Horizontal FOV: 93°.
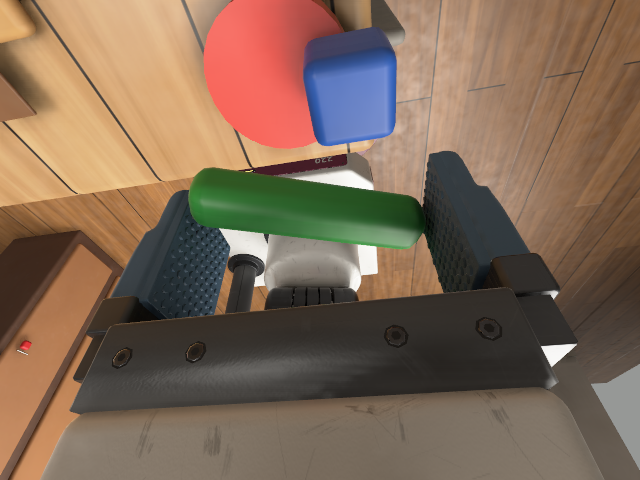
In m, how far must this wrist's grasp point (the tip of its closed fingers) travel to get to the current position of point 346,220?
0.025

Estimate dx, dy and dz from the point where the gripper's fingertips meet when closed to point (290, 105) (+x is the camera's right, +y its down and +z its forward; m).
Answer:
(-0.019, -0.082, 0.086)

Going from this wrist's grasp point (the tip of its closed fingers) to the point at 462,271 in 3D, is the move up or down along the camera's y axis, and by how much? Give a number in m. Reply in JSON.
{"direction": "down", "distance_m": 0.023}

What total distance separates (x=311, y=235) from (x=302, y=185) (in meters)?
0.019

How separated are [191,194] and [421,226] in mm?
84

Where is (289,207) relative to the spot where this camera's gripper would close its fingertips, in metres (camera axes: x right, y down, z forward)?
(-0.009, 0.003, -0.024)

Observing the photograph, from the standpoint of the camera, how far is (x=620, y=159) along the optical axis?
1339 mm

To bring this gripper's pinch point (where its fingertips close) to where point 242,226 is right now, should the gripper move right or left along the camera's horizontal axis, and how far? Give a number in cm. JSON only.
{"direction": "left", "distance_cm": 2.6}

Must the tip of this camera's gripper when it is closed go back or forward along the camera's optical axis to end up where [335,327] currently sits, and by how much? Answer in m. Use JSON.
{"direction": "back", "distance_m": 0.066}

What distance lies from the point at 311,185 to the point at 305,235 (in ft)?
0.062

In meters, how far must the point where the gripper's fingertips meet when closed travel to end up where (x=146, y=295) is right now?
0.071

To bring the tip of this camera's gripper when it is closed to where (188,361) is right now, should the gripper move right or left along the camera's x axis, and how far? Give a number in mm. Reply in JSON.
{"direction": "left", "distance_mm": 26}

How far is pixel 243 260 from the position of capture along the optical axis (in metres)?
0.713

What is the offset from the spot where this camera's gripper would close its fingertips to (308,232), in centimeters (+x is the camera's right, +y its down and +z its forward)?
(-0.2, 1.1, -1.7)

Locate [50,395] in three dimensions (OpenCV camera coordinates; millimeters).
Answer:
(-1230, 710, 1380)

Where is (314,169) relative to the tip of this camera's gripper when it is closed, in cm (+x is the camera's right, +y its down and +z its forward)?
(-0.8, -11.4, 42.1)

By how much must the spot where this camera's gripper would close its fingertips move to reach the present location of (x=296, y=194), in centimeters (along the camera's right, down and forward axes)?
(-0.6, -0.2, -2.3)

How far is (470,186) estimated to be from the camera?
95 mm

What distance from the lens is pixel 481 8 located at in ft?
3.047

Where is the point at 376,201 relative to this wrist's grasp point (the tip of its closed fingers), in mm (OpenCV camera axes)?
(23, 0, -17)
